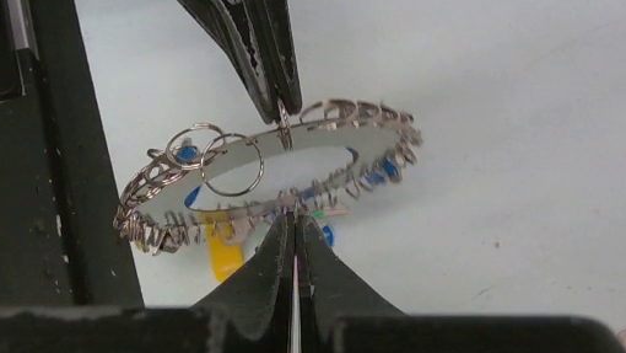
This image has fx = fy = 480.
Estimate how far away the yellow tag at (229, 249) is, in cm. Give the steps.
True size: about 2.1 cm
Endpoints: (210, 253), (240, 247)
Size in pixels = sqrt((240 - 210)^2 + (253 - 247)^2) = 31 px
Distance = focal length * true size / size in pixels = 480 * 2.1 / 31 = 32.5 cm
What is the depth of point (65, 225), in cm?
33.6
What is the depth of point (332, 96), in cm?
38.6
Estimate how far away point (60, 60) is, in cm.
38.9
